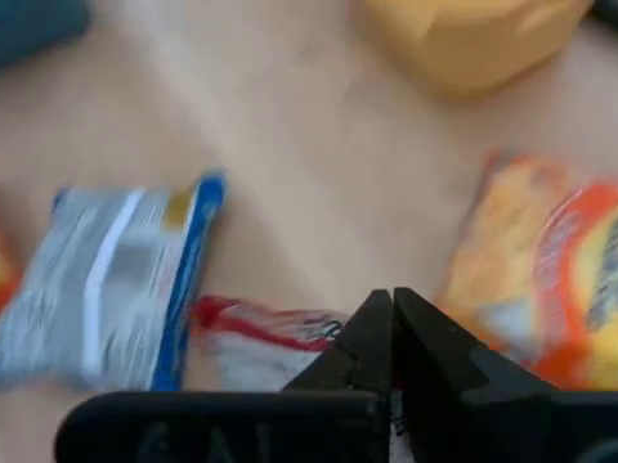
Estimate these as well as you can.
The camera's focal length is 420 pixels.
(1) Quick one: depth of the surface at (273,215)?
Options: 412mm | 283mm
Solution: 283mm
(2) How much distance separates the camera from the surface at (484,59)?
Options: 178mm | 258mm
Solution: 258mm
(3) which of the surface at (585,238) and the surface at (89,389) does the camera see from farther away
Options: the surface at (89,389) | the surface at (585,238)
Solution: the surface at (89,389)
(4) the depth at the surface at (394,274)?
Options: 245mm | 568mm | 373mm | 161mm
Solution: 245mm
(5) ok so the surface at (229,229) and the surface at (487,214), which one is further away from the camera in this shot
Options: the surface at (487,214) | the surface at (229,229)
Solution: the surface at (229,229)
